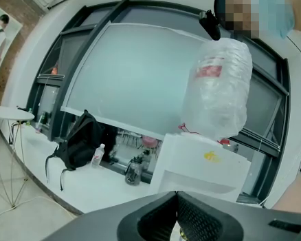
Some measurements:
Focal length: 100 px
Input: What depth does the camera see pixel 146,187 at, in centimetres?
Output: It's about 73.4 cm away.
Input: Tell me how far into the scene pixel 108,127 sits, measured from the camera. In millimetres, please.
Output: Pixel 108,127 sits about 1062 mm away.
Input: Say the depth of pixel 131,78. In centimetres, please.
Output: Maybe 108.0 cm.
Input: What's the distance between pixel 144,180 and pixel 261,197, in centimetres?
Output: 153.6 cm
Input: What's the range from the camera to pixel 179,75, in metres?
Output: 0.998 m.
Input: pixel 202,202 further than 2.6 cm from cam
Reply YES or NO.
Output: YES.
